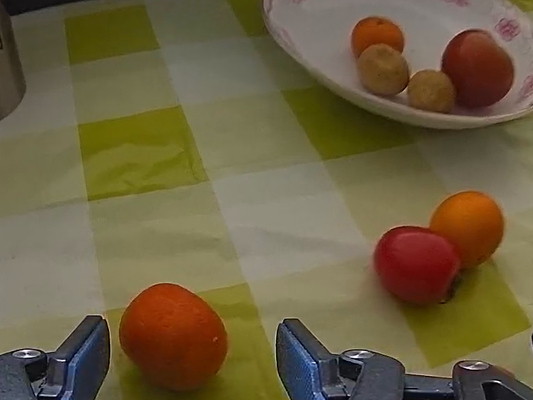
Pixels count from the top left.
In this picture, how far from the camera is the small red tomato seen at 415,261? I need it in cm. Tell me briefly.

Looks like 18.5 cm.

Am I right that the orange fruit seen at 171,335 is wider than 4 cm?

No

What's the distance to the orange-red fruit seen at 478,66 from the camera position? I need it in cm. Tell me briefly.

Maybe 24.0 cm.

